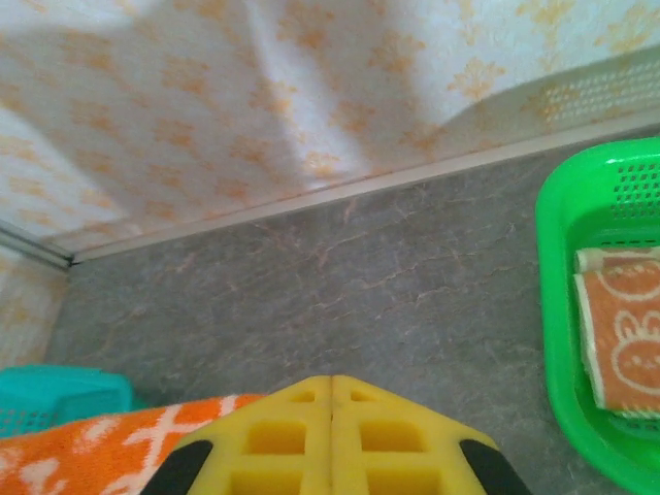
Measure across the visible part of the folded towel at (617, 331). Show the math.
Actual size ~ 13.9 cm
Edge pixels: (617, 249), (617, 410)
Size in the image = 410 - 249 = 161 px
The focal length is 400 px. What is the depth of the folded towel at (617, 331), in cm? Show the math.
Depth = focal length * actual size / size in the image = 400 * 13.9 / 161 = 34.5 cm
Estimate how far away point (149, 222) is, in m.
0.68
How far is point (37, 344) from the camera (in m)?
0.72
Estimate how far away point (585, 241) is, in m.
0.39
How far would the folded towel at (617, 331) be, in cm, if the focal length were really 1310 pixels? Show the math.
Depth = focal length * actual size / size in the image = 1310 * 13.9 / 161 = 113.1 cm
